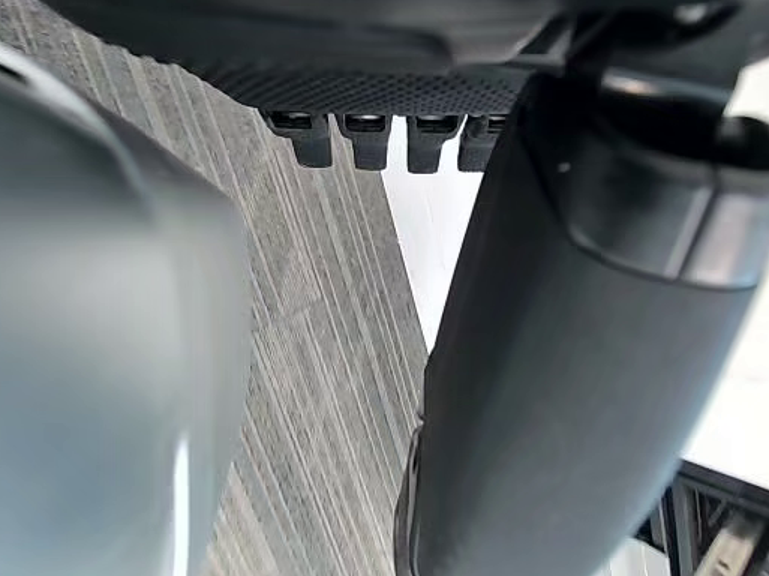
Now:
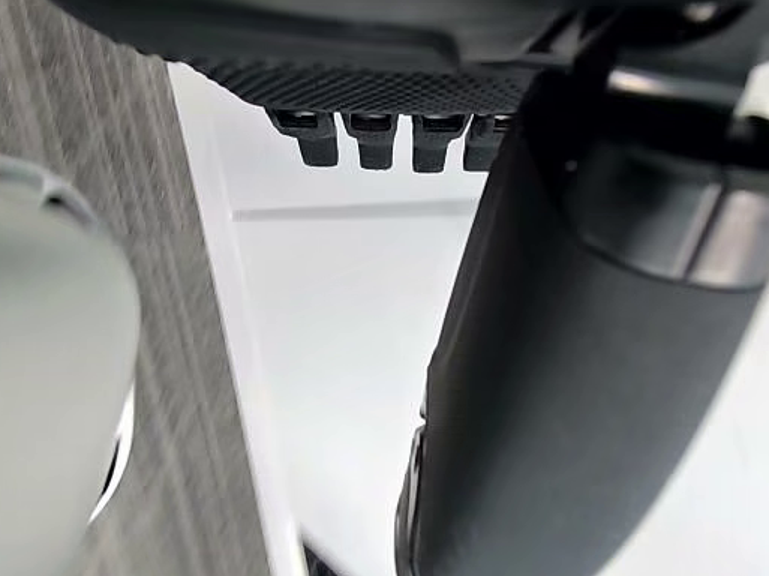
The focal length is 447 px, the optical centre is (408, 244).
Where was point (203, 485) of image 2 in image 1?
[393, 361]
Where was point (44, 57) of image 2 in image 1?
out of view
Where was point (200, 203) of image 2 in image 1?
hidden
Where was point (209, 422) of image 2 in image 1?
[392, 306]
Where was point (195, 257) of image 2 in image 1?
hidden
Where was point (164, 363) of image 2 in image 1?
[354, 253]
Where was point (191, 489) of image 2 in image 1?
[385, 364]
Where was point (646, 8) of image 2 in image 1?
on the gripper
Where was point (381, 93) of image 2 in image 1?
on the gripper
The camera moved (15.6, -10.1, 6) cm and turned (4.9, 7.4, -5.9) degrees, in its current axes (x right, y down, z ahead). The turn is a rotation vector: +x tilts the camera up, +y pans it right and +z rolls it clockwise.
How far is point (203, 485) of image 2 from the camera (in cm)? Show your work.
In image 1: (393, 361)
Lens distortion: small
Without the rotation = (393, 361) rotated by (-4.9, -7.4, 5.9) degrees = (319, 400)
Disparity in x = 319 − 203 = 116 px
Pixels from centre = 319 − 408 = -89 px
Depth = (focal length × move right − pixels from centre × move ahead) ÷ disparity = (447 × 15.6 − (-89) × 6) ÷ 116 = (6973.2 − (-534)) ÷ 116 = 7507.2 ÷ 116 = 64.7 cm
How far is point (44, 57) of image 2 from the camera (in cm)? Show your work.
In image 1: out of view, so can't triangulate
Estimated depth ≈ 49.7 cm
